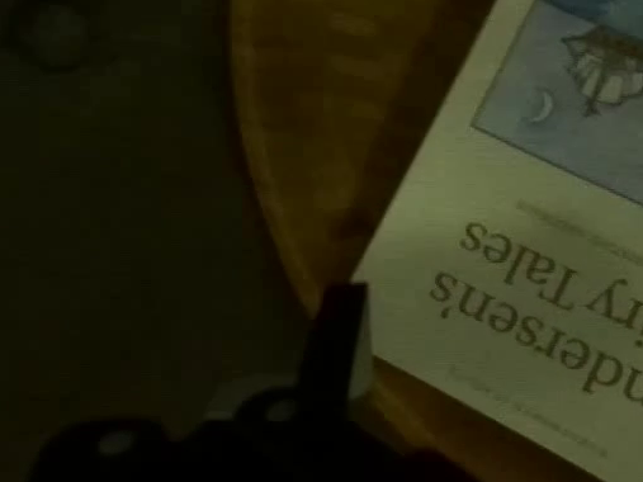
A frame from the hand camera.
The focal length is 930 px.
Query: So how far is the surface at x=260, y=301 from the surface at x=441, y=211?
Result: 6.3 cm
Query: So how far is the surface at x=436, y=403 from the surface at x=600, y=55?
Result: 11.3 cm
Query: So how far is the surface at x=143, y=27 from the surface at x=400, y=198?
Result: 8.8 cm
